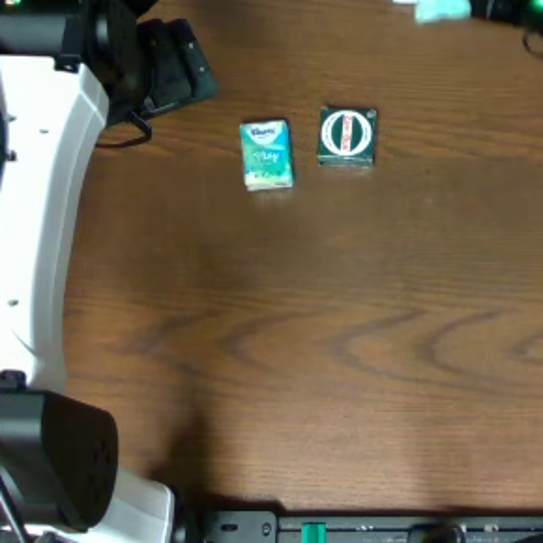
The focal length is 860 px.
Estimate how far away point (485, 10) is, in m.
0.781
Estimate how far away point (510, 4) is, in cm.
79.3
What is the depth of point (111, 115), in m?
0.656
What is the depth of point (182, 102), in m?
0.669
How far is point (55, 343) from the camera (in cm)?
45.0
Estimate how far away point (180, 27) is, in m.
0.692
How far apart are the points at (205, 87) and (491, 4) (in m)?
0.272
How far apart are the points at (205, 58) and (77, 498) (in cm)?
36.3
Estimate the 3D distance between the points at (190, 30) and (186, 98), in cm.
6.5
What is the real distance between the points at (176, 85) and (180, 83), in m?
0.003
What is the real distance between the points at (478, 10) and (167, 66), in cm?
29.2
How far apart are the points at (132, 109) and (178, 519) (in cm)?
33.5
